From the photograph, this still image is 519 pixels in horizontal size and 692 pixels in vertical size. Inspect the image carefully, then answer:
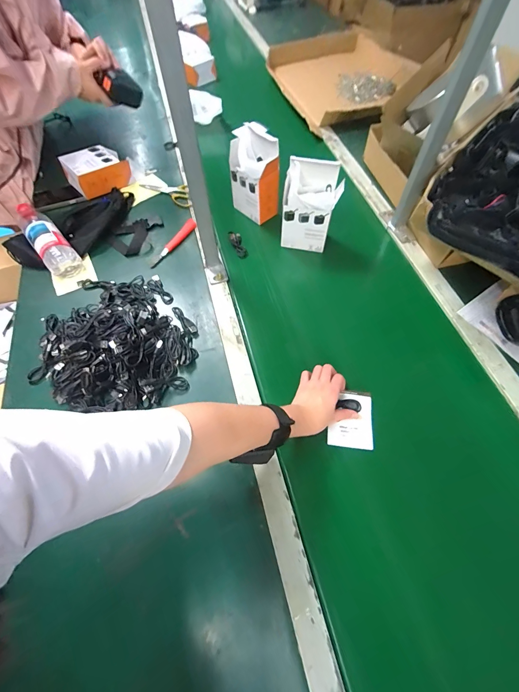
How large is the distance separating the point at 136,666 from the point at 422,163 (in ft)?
2.971

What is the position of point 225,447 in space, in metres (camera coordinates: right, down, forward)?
(-0.035, 0.103, 0.302)

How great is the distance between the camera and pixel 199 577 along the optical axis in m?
0.409

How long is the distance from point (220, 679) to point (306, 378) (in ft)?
1.297

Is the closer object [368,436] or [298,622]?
[298,622]

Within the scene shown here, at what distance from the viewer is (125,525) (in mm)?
432

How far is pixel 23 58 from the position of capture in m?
0.643

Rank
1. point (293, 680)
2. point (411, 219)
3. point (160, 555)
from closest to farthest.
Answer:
point (293, 680) → point (160, 555) → point (411, 219)

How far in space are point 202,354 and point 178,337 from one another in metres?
0.054

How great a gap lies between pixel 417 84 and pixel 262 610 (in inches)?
39.79

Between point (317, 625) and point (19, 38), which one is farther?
point (19, 38)

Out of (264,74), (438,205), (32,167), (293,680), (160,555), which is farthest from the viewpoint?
(264,74)

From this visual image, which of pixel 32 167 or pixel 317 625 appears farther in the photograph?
pixel 32 167

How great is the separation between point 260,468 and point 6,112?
84.9cm

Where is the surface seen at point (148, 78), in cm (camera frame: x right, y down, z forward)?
(-42.4, -102.5, 114.1)

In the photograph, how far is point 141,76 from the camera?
1.158 m

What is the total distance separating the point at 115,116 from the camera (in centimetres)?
102.5

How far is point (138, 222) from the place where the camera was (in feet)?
2.305

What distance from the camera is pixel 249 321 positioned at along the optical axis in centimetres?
61.6

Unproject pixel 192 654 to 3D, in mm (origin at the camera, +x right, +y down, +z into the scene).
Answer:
(-83, 382, 368)

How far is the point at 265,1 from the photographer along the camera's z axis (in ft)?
4.921

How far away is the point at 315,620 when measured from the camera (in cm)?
37.1

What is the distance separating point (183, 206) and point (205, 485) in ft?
2.190
